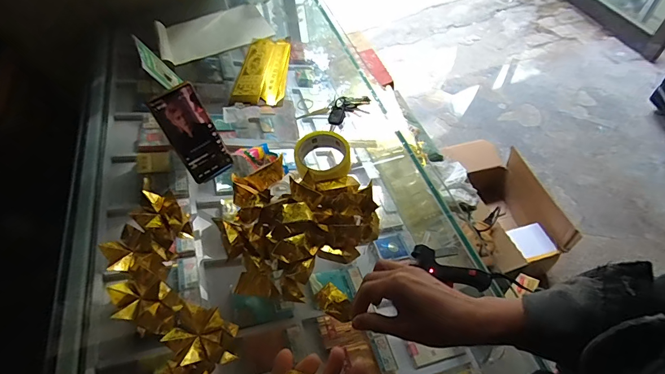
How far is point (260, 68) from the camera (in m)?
0.82
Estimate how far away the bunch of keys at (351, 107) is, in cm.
72.9
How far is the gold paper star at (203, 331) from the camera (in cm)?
44.8
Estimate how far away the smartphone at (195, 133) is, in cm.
61.0
